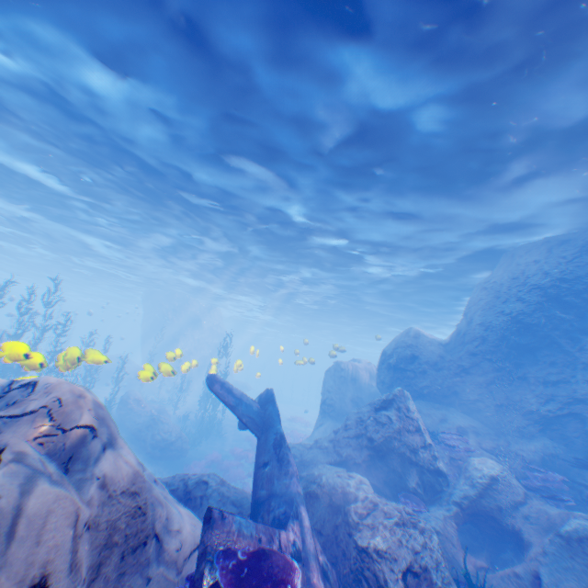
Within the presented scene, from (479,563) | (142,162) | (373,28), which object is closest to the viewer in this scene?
(373,28)

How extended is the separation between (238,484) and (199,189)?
17225 millimetres

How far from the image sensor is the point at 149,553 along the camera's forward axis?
15.1 ft

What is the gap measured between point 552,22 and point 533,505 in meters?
12.4

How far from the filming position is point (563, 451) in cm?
1079

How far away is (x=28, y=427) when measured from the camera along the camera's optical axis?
4.14m

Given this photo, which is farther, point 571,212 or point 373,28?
point 571,212

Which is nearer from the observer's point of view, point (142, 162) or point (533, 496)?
point (533, 496)

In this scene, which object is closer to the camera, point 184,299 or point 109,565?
point 109,565

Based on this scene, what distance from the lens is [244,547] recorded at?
14.6 feet

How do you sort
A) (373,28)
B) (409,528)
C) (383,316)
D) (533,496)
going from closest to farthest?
(409,528) → (373,28) → (533,496) → (383,316)

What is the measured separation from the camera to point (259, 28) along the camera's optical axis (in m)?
7.11

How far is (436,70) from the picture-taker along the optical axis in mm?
7320

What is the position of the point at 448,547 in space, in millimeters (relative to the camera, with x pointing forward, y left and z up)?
(7715, -4062, -6642)

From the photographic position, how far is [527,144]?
8867 mm

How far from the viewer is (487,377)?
42.9ft

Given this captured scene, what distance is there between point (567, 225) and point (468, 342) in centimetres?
619

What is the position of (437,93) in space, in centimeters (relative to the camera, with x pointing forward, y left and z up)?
(786, -385, 537)

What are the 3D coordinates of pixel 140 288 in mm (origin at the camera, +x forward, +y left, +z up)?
(41312, 21625, 710)

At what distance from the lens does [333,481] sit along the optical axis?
7750mm

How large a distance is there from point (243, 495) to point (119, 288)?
4406 centimetres

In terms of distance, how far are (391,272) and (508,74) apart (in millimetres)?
13535

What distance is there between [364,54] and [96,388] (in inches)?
1441
